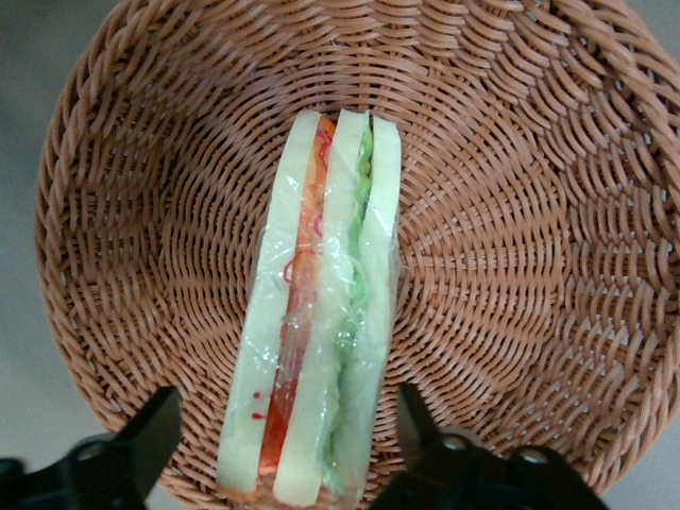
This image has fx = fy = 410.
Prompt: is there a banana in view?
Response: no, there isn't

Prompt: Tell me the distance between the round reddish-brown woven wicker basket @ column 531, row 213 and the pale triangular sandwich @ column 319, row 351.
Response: 5.2in

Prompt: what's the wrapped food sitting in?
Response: a woven basket

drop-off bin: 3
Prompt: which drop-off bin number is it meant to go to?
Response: bin 3

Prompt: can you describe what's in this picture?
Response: a plastic-wrapped sandwich with white bread and red and green fillings lies in a round wicker basket, with black gripper fingers at the bottom edge.

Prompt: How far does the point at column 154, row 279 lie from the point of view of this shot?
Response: 9.2in

